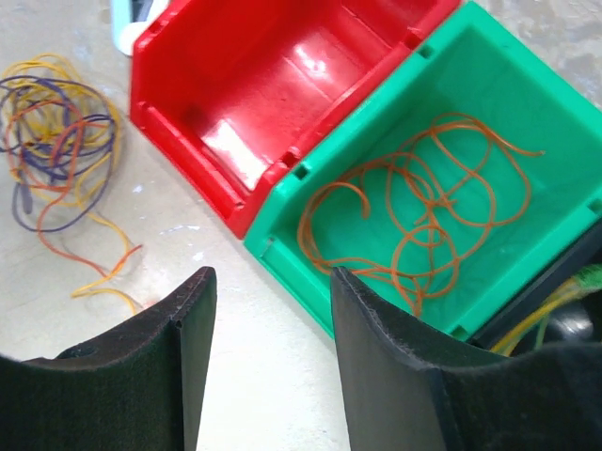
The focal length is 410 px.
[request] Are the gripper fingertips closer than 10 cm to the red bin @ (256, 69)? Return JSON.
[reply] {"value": false}
